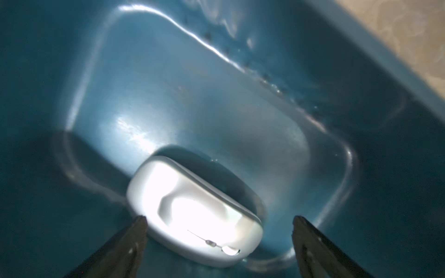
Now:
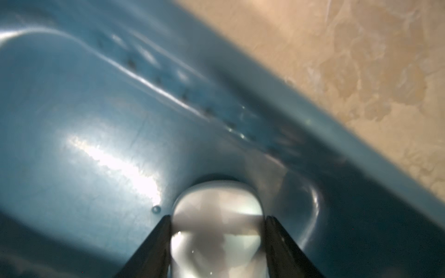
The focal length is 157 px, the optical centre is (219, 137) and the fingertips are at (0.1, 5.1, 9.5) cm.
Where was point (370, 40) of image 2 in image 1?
[412, 17]
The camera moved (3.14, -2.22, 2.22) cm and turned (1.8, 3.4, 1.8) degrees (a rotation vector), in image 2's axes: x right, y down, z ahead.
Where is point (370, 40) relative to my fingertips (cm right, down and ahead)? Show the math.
Match in image 1: (412, 17)
Lens distortion: small
Without the rotation = (412, 17) rotated by (-1.8, -3.4, -1.8) degrees = (383, 27)
Disparity in x = 383 - 370 = 13 px
Pixels from centre = 383 - 219 = 164 px
Depth = (focal length · move right - pixels from centre · move ahead) / disparity = (157 · 3.14 - 164 · 2.22) / 13 = (492.98 - 364.08) / 13 = 128.9 / 13 = 9.9 cm
Right of the camera ≈ 9.6 cm
Down from the camera ≈ -5.8 cm
From the fingertips = (right, down, depth) - fingertips = (9.6, -5.8, 9.9) - (0.1, 5.1, 9.5) = (9.5, -10.9, 0.4) cm
Is that point where the fingertips would close? no
